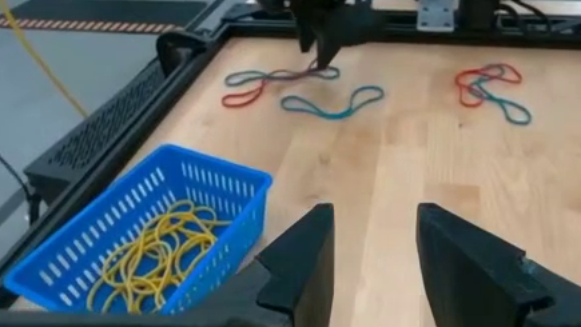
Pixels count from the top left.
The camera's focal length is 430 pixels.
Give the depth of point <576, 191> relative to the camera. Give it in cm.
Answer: 35.7 cm
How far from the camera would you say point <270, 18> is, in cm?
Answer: 68.2 cm
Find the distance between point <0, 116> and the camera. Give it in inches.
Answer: 88.1 in
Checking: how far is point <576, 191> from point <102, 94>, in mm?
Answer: 2321 mm
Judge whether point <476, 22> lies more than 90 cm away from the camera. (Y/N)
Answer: N
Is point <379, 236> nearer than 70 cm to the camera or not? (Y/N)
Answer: Y
